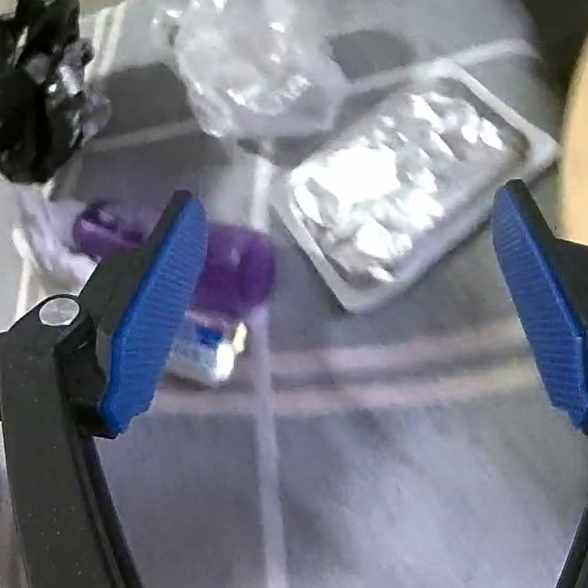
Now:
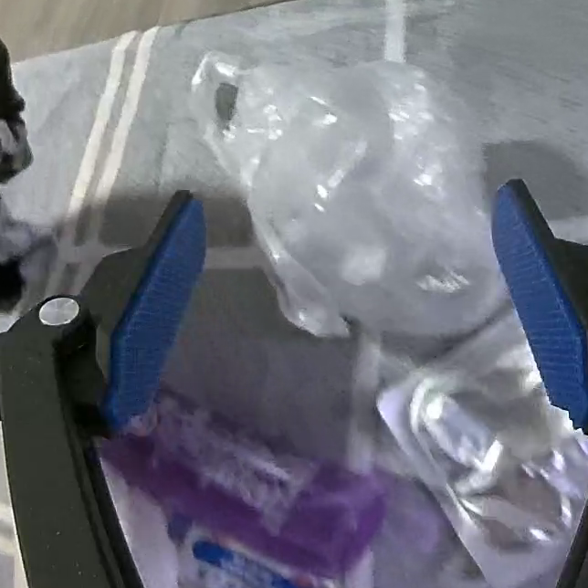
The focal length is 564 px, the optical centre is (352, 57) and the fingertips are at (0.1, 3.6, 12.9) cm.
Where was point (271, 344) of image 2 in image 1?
[202, 174]
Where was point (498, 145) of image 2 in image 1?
[350, 34]
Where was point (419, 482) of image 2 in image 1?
[297, 247]
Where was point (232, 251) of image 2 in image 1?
[179, 124]
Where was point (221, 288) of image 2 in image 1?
[169, 150]
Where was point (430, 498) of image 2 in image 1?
[305, 258]
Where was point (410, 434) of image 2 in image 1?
[289, 212]
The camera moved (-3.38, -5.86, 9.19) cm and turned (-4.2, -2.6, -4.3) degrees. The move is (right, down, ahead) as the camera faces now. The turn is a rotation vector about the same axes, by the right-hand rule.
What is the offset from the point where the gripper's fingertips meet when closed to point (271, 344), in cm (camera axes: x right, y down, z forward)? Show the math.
Same point in image 1: (202, 174)
Lens distortion: too large to triangulate
Depth ≈ 15.6 cm
Right of the camera ≈ -2.5 cm
Down from the camera ≈ 8.8 cm
From the fingertips = (right, down, depth) - fingertips = (-2.5, 8.8, 15.6) - (0.1, 3.6, 12.9) = (-2.6, 5.2, 2.7) cm
Between the fingers? no
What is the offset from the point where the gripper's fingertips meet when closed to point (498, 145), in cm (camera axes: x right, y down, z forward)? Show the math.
Same point in image 1: (350, 34)
Lens distortion: small
Corrected for the turn = (350, 34) rotated by (4.2, 2.6, 4.3) degrees = (379, -7)
Disparity in y = -7 - 145 = -152 px
Pixels from centre = -7 - 57 = -64 px
Depth = (focal length × move down - pixels from centre × move ahead) / disparity = (564 × (-5.86) - (-64) × 9.19) / (-152) = (-3305.04 - (-588.16)) / (-152) = -2716.88 / (-152) = 17.9 cm
Right of the camera ≈ 4.8 cm
Down from the camera ≈ 2.9 cm
From the fingertips = (right, down, depth) - fingertips = (4.8, 2.9, 17.9) - (0.1, 3.6, 12.9) = (4.7, -0.7, 5.0) cm
Between the fingers? no
